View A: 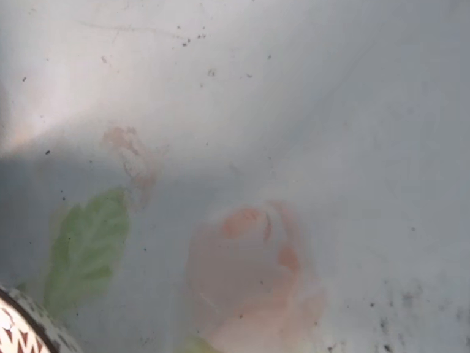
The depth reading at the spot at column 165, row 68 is 15.4 cm.
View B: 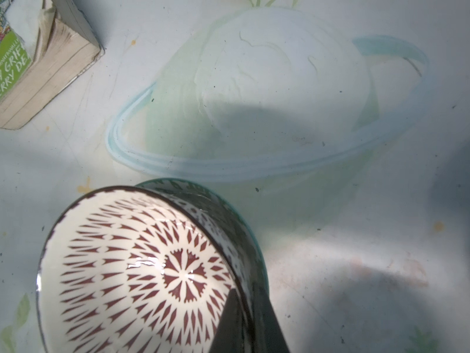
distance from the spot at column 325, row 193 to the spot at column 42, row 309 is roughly 18.6 cm
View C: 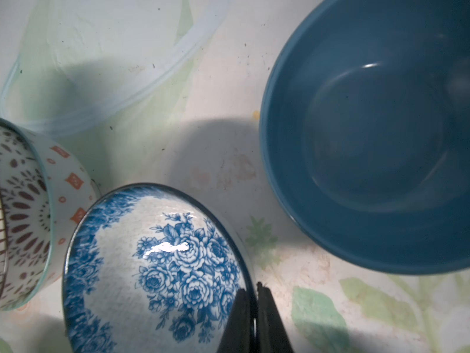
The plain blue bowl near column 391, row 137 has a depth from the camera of 10.9 cm.
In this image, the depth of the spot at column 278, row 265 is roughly 13.7 cm.
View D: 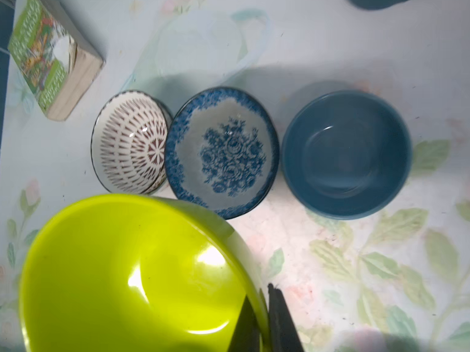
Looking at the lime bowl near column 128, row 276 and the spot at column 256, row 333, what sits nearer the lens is the spot at column 256, row 333.
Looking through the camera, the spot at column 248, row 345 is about 6.1 cm away.
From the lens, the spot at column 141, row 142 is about 28.7 cm away.
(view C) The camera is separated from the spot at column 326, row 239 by 8.9 cm.
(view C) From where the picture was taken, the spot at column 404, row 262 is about 7.9 cm away.
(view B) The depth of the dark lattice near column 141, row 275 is 12.9 cm.
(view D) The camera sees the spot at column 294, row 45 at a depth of 25.5 cm.
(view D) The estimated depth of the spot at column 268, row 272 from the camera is 24.6 cm.
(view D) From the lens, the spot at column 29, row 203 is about 42.7 cm away.
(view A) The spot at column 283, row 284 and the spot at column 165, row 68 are 8.0 cm apart.
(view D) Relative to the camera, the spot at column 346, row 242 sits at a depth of 21.6 cm.
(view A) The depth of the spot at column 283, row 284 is 14.1 cm.
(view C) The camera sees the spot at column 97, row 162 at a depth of 18.9 cm.
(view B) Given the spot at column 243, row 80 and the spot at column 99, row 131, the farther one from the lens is the spot at column 99, row 131.
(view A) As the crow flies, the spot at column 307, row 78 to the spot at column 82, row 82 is 8.0 cm.
